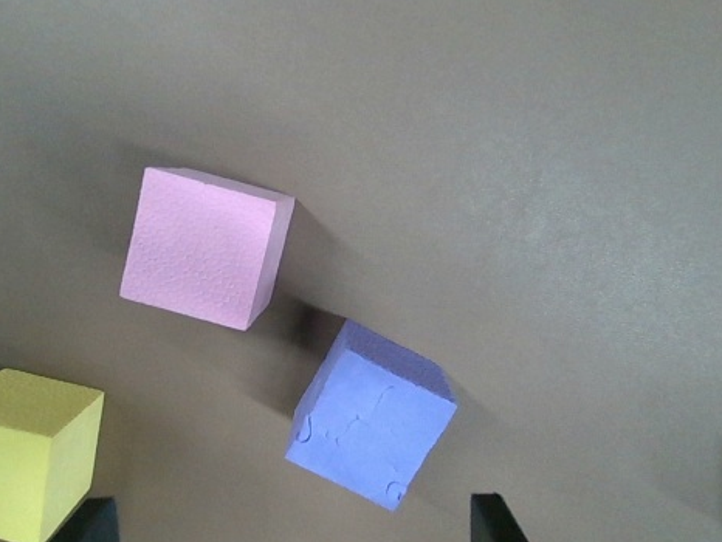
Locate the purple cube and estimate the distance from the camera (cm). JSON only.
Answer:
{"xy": [371, 417], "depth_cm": 27.5}

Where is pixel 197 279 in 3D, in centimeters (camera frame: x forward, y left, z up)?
(26.1, 7.2, -0.4)

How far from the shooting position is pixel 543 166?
31.4 cm

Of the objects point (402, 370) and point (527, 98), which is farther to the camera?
point (527, 98)

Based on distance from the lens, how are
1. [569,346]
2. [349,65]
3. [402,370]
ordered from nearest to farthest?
[402,370] → [349,65] → [569,346]

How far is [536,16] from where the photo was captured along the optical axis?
302 millimetres

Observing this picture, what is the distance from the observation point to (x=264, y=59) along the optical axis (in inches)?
12.05

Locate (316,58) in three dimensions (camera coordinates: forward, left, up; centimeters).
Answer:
(30.6, 2.3, 10.8)

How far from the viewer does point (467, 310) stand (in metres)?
0.327

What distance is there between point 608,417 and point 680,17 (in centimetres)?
20.9

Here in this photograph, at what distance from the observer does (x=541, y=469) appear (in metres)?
0.342

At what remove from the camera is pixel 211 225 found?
0.257 meters

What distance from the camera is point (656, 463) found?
0.340 meters

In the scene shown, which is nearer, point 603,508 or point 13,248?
point 13,248

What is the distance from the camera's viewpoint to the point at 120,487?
34.6 cm

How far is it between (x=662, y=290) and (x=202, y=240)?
9.43 inches

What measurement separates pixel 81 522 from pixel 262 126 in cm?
22.6

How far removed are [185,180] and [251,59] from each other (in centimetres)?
8.9
